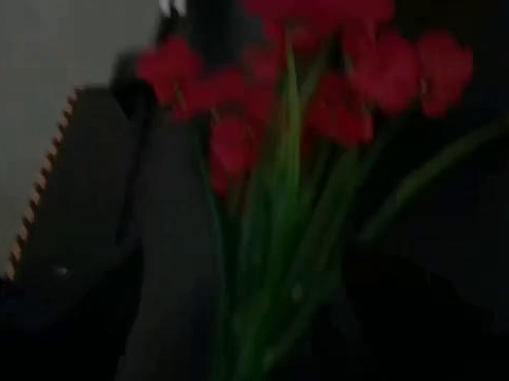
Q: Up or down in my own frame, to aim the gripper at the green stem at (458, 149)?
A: Up.
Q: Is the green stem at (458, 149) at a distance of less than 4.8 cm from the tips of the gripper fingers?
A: No.
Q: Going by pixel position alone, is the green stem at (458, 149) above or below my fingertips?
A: Above.
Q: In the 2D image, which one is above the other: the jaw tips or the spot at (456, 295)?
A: The jaw tips.
